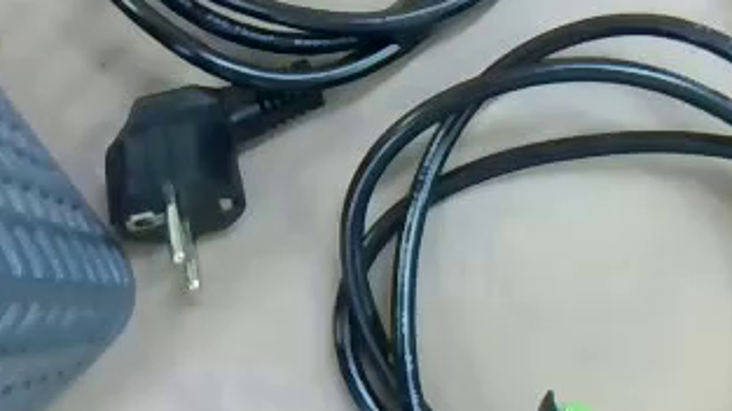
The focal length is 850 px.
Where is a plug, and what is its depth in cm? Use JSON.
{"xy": [174, 173], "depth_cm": 22.1}
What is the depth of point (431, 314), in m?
0.240
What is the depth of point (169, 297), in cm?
24.8
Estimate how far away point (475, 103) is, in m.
0.233
